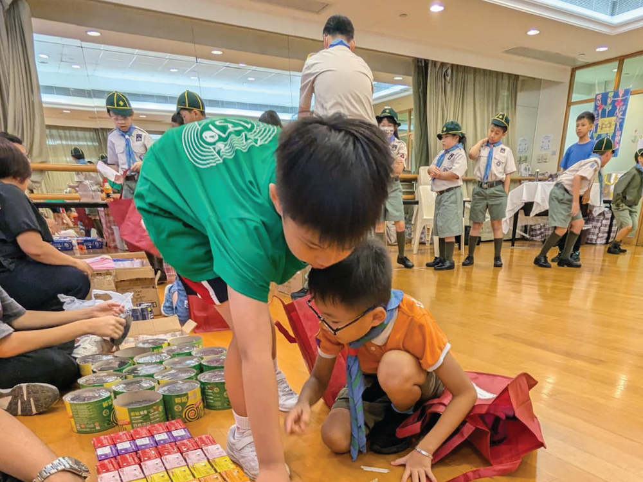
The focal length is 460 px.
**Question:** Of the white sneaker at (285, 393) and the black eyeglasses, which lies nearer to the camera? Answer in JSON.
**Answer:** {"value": "black eyeglasses"}

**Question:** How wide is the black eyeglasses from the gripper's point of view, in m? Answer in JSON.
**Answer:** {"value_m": 0.1}

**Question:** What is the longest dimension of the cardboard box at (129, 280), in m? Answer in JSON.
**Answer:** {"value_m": 0.5}

